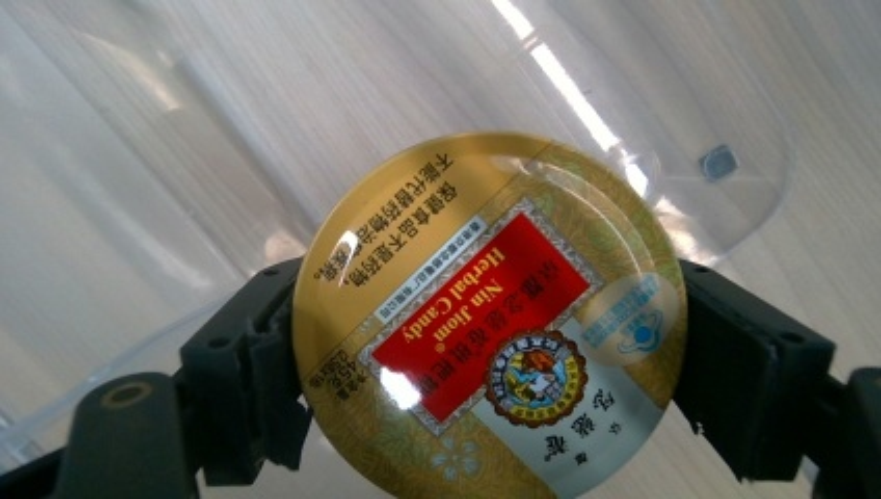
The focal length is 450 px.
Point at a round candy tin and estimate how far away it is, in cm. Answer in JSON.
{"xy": [491, 294], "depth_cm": 6.8}
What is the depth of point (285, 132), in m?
0.144
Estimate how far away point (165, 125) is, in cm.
14.2
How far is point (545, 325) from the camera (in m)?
0.069
